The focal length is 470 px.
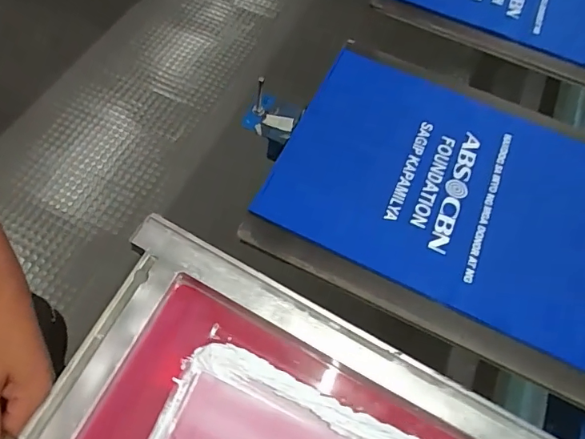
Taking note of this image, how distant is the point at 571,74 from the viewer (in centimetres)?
79.6

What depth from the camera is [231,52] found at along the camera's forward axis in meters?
1.90

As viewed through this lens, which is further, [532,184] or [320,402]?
[532,184]

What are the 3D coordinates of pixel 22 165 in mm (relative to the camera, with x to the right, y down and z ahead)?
(-885, -177, 1443)

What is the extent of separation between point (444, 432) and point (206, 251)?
0.932ft

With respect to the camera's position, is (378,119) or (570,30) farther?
(570,30)

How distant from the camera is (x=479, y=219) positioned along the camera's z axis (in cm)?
63.3

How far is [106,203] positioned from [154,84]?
0.52m

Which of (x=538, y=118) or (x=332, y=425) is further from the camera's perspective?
(x=538, y=118)

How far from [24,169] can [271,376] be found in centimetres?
134.4

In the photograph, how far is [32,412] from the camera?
363 mm

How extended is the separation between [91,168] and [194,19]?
0.84 meters

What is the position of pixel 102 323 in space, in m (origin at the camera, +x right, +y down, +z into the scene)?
(-0.174, 0.094, 0.414)

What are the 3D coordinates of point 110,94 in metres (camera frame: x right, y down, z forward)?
(-0.674, -0.459, 1.648)

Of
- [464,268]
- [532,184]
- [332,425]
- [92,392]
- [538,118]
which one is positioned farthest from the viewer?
[538,118]

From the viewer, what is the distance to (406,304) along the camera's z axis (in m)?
0.56

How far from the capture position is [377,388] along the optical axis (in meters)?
0.46

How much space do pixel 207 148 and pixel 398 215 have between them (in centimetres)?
120.2

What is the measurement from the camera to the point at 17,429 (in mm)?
358

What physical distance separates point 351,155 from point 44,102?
1.36 m

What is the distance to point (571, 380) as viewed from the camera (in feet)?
1.80

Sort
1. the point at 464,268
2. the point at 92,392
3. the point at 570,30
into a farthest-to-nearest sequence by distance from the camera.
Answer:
the point at 570,30, the point at 464,268, the point at 92,392

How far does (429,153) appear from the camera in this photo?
2.226ft
